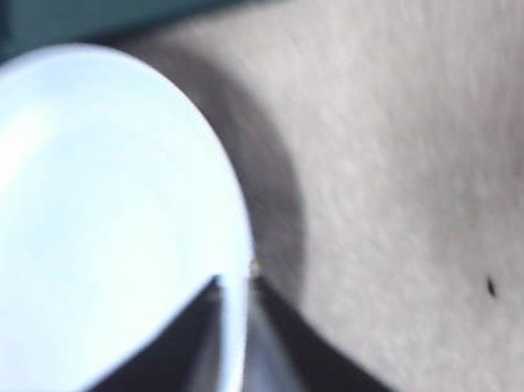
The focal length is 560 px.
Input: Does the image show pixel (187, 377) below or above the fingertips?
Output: Pixel (187, 377) appears below the fingertips in the image.
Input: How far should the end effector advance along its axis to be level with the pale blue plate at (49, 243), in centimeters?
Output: 12.4 cm more.
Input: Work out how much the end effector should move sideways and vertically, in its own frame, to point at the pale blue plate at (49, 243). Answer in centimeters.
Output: Move 8.5 cm to the left and 4.7 cm down.
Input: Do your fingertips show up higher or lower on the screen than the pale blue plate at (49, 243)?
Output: In the photo, the fingertips appear lower than the pale blue plate at (49, 243).
